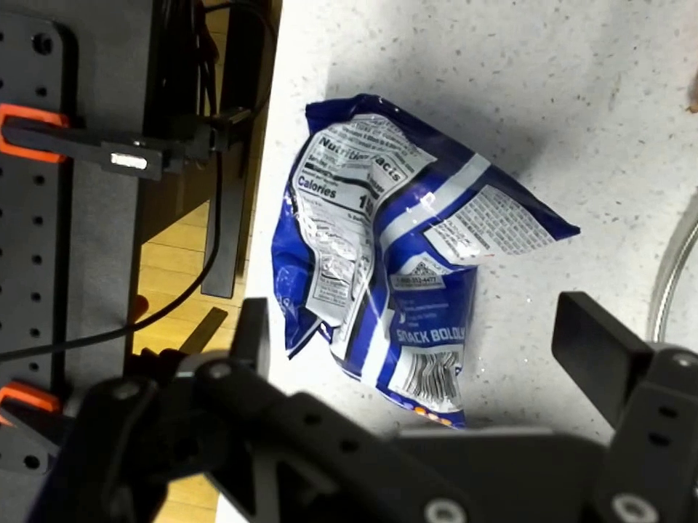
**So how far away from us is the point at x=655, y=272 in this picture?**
28.7 cm

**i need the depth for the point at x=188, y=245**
121.4 cm

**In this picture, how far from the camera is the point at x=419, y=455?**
8.9 cm

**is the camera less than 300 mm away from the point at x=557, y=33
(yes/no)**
Yes

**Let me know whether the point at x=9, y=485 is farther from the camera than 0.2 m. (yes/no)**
Yes

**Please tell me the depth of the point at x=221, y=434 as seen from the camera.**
11.4 cm

